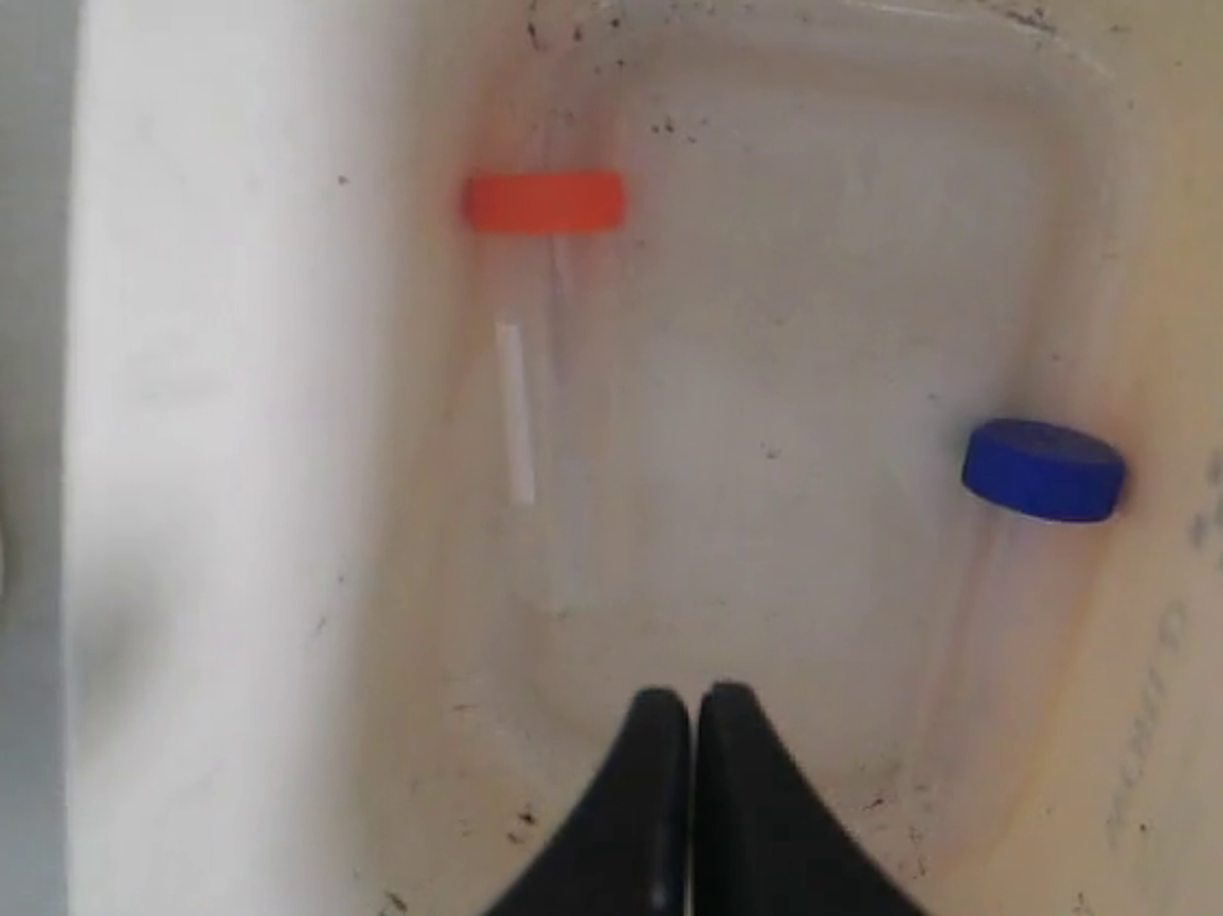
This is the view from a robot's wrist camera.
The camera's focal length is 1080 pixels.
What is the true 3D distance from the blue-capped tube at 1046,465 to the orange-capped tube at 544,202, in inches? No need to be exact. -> About 5 in.
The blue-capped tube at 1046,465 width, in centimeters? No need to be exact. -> I'd estimate 3 cm.
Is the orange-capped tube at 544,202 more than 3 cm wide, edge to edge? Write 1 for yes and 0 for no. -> 0
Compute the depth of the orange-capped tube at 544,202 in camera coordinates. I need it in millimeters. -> Its depth is about 233 mm.
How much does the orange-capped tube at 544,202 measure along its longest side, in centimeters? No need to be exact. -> I'd put the orange-capped tube at 544,202 at 4 cm.
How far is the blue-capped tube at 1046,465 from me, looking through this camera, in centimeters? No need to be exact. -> Looks like 23 cm.
